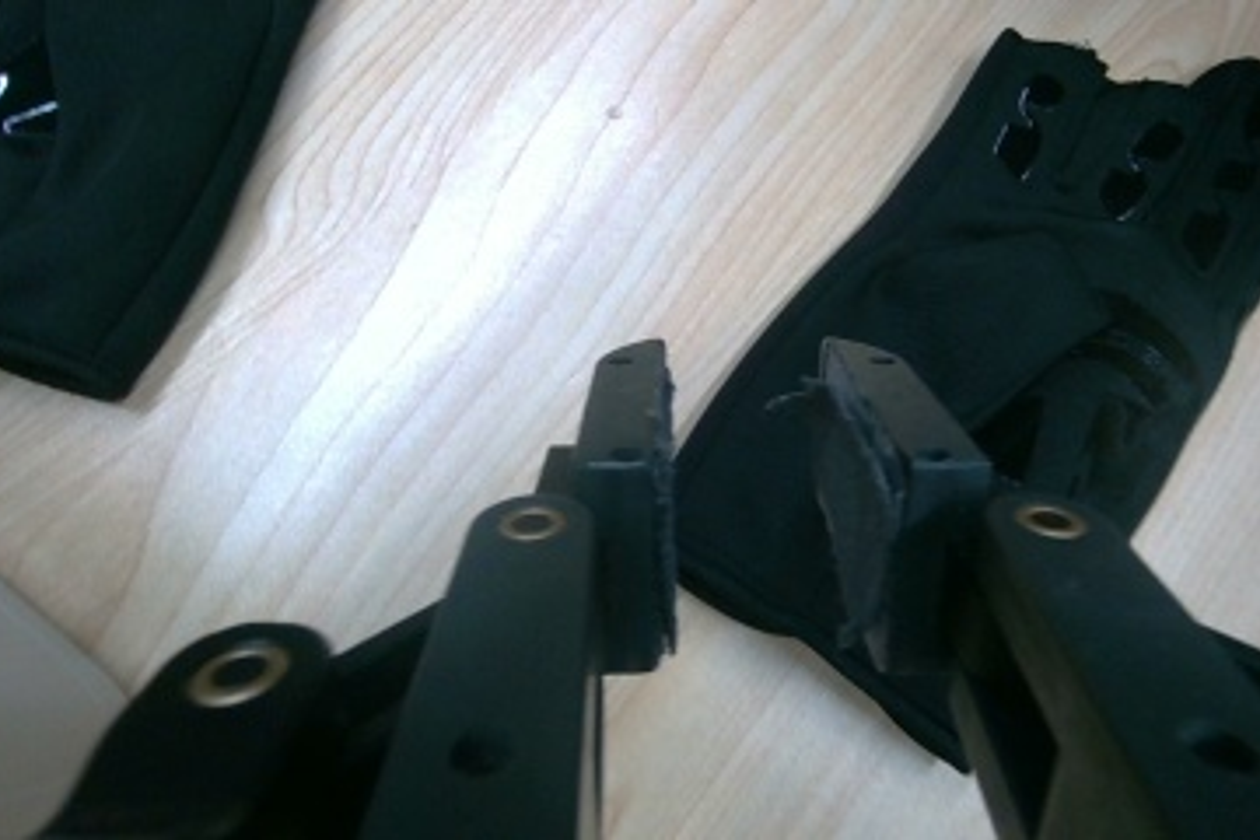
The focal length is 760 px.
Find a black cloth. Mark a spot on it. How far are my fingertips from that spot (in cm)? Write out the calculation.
Where the fingertips would meet: at (761, 433), depth ≈ 11.2 cm
Black cloth: at (1055, 267), depth ≈ 19.1 cm
Forward = object depth - fingertip depth = 19.1 - 11.2 = 7.9 cm
Right of the fingertips ≈ 8.1 cm
Down from the fingertips ≈ -4.0 cm
Total distance = √(forward² + right² + down²) = √(7.9² + 8.1² + (-4.0)²) = 12.0 cm
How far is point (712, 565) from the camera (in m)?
0.168
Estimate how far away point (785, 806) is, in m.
0.166
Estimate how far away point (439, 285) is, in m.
0.191
